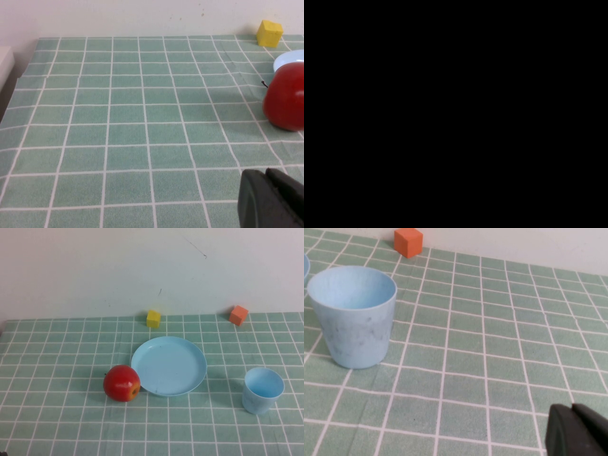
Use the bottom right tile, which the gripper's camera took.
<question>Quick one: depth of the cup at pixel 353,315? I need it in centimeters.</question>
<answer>I'd say 25.8cm.</answer>
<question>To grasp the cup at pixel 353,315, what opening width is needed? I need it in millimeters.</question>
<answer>It's about 73mm across.</answer>
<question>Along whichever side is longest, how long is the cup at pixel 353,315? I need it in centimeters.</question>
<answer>Maybe 10.9cm.</answer>
